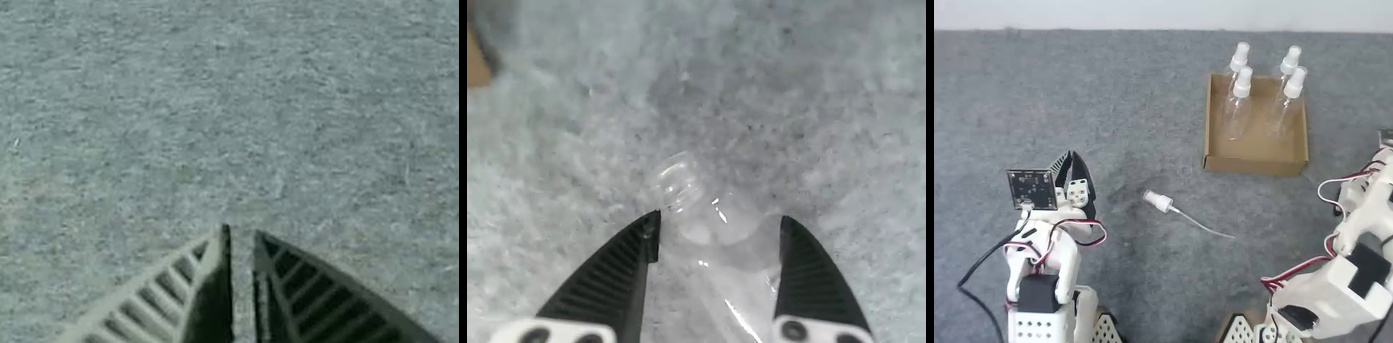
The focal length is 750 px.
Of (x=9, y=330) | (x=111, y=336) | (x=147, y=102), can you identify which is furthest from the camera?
(x=147, y=102)

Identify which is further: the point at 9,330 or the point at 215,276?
the point at 9,330

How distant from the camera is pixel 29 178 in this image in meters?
0.381

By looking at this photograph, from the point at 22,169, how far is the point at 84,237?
5.9cm

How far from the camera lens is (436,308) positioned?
0.316 m

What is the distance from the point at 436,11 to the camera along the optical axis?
0.499 meters

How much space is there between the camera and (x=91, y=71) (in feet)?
1.468

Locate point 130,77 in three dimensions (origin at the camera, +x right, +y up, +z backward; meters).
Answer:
(-0.057, 0.055, -0.442)

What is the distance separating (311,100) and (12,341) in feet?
0.661

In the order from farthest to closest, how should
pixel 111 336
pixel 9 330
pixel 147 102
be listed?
1. pixel 147 102
2. pixel 9 330
3. pixel 111 336

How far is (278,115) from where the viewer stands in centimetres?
41.3

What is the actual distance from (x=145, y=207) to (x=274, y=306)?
0.829 ft

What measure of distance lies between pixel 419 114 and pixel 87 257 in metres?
0.195

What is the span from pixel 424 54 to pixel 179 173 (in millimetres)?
182

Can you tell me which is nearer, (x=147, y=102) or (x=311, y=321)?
(x=311, y=321)

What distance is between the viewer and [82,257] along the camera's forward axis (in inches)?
13.51

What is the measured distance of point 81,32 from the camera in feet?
1.568

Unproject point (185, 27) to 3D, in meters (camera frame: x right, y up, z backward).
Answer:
(-0.028, 0.092, -0.480)

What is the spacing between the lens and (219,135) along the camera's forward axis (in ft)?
1.319

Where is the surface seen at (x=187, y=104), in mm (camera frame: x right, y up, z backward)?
(-23, 38, -421)

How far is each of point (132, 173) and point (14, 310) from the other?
3.50 inches

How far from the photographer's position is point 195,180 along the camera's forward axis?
376 mm
